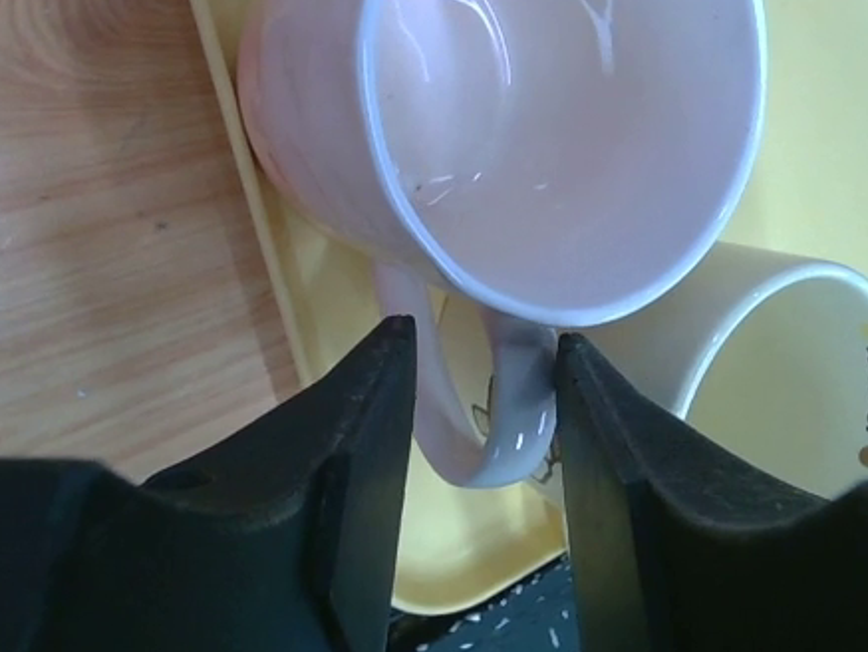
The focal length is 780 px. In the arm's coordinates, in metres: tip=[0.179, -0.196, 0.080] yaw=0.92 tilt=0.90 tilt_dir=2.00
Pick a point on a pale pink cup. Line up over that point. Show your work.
Pale pink cup: pixel (503, 66)
Where the gripper would land: (483, 344)
Offset right in the image ≈ 0.039 m
Offset up in the image ≈ 0.061 m
Image right, in the arm's axes = (cos(yaw), sin(yaw)) = (cos(0.92), sin(0.92)) = (0.606, 0.796)
Image up, in the arm's axes = (-sin(yaw), cos(yaw)) = (-0.796, 0.606)
Move = offset right * image right + offset up * image up = 0.039 * (0.606, 0.796) + 0.061 * (-0.796, 0.606) = (-0.025, 0.068) m
Target = tip + move = (0.179, -0.196) + (-0.025, 0.068) = (0.154, -0.128) m
Distance to move = sqrt((-0.025)^2 + 0.068^2) = 0.072 m
Already lined up (within 0.02 m)? 0.072 >= 0.02, so no
